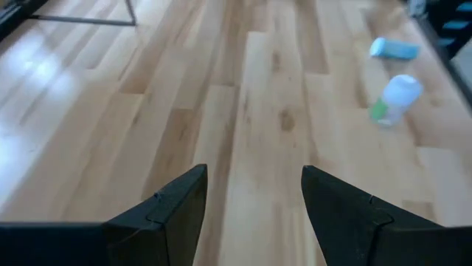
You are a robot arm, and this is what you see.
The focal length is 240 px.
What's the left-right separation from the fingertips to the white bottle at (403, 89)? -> 17.2 cm to the right
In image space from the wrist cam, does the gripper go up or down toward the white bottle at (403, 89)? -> Up
